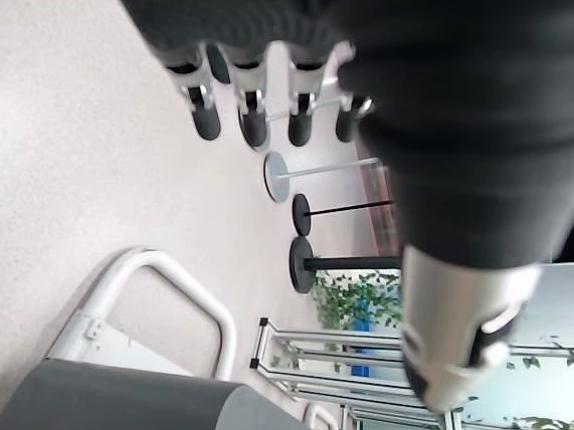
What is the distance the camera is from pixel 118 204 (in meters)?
0.726

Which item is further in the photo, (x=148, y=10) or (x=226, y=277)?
(x=226, y=277)

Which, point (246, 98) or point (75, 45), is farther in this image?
point (75, 45)

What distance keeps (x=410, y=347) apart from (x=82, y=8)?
94.5 centimetres

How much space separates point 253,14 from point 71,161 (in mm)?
713

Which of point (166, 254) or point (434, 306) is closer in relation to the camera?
point (434, 306)

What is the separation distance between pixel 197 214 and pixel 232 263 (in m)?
0.252

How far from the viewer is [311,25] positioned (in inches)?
2.93

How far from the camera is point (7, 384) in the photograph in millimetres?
479

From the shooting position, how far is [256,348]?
46.85 inches

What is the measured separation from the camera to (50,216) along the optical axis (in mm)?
592

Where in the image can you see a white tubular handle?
[193, 290]

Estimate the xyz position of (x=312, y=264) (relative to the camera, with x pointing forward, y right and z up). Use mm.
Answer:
(1921, 157, -311)

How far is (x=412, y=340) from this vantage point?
0.082 m

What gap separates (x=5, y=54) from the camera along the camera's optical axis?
572 millimetres

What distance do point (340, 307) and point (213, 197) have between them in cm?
132.8

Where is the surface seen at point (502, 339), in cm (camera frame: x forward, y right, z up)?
(7.1, 4.9, -2.9)

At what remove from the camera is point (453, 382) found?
7.9cm
